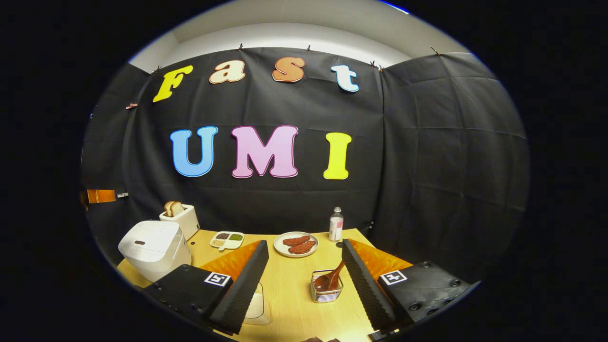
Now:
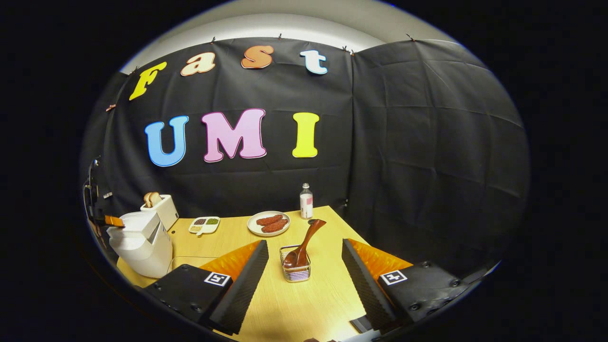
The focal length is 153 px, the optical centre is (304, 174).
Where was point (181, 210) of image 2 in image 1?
[204, 222]
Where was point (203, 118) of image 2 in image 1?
[233, 132]
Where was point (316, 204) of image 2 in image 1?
[344, 227]
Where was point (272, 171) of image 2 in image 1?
[302, 192]
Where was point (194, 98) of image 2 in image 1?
[224, 109]
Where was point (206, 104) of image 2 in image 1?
[237, 116]
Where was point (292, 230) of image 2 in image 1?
[320, 252]
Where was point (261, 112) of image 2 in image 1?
[294, 130]
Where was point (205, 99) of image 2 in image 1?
[235, 110]
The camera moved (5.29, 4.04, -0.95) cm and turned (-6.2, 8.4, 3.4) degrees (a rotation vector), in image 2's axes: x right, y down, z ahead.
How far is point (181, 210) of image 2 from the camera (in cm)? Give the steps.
Same point in image 1: (204, 222)
Lens distortion: too large to triangulate
Estimated depth ≈ 68.3 cm
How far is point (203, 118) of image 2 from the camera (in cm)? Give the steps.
Same point in image 1: (233, 132)
Lens distortion: too large to triangulate
Estimated depth ≈ 65.6 cm
